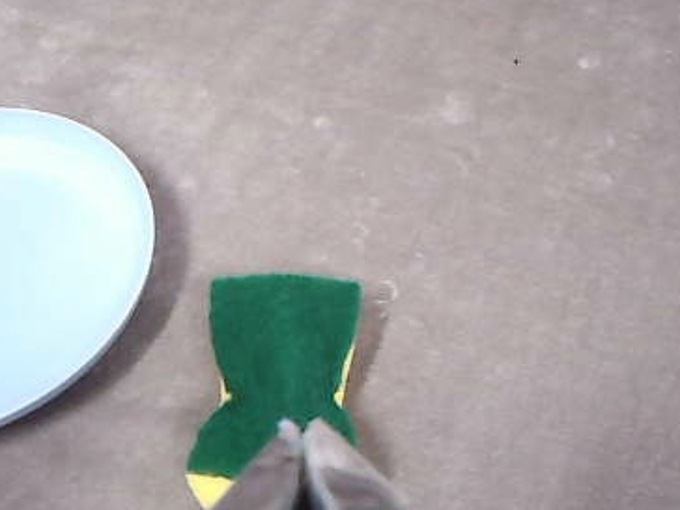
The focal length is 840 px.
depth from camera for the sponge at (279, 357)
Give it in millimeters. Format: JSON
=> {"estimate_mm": 345}
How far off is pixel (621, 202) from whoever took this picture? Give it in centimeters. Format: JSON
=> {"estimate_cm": 44}
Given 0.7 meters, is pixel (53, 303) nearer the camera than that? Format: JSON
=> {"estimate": true}
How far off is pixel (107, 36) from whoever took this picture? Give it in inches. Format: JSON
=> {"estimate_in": 21}
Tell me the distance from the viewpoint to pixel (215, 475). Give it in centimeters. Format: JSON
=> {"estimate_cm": 32}
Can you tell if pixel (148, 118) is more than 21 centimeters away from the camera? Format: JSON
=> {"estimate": true}
